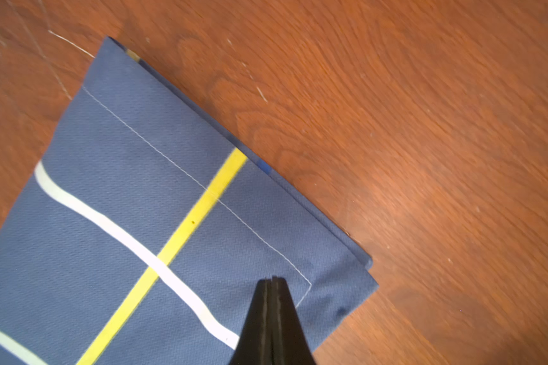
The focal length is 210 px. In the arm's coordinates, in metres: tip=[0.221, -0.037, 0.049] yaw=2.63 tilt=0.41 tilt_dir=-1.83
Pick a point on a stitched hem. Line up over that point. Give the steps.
Stitched hem: pixel (187, 174)
Going straight down, the gripper lands at: (283, 250)
Error right in the image ~ -0.063 m
Error up in the image ~ 0.045 m
Image right, in the arm's axes = (cos(yaw), sin(yaw)) = (cos(2.63), sin(2.63)) = (-0.872, 0.490)
Image up, in the arm's axes = (-sin(yaw), cos(yaw)) = (-0.490, -0.872)
Move = error right * image right + error up * image up = -0.063 * (-0.872, 0.490) + 0.045 * (-0.490, -0.872) = (0.033, -0.070) m
New position = tip + move = (0.221, -0.037) + (0.033, -0.070) = (0.254, -0.107) m
Length of the move = sqrt(0.033**2 + (-0.070)**2) = 0.077 m
Lined up to begin with (within 0.02 m)? 0.077 >= 0.02, so no
